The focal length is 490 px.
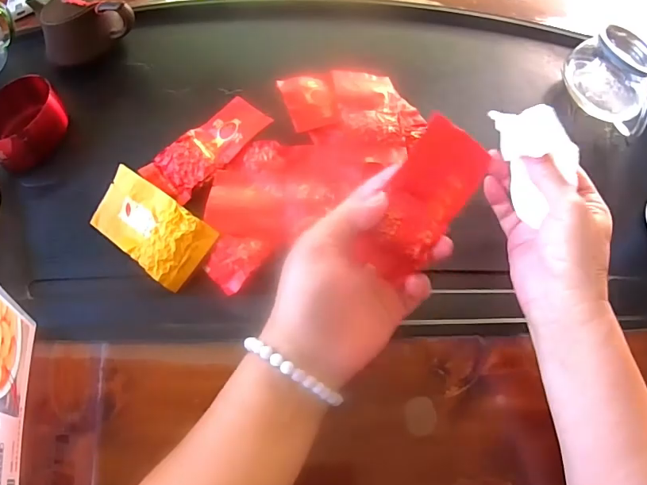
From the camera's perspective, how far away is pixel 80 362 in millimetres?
371

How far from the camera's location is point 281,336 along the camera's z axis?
0.904 feet

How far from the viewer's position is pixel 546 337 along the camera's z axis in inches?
11.46

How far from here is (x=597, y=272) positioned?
271 millimetres

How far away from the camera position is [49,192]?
1.362 ft

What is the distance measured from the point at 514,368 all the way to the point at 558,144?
166 millimetres

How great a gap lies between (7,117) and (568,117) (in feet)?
1.922

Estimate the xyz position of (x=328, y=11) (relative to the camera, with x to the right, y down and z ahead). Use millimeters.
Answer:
(5, -535, 1038)

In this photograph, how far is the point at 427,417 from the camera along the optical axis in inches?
12.35

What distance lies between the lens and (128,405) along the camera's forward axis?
0.314m

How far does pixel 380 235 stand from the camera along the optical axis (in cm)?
30.3

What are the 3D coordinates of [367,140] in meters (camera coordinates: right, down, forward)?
(0.035, -0.083, 0.391)

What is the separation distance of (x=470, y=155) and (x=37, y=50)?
0.547 metres

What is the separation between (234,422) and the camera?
0.825ft

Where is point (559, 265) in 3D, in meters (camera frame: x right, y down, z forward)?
(0.146, 0.011, 0.280)
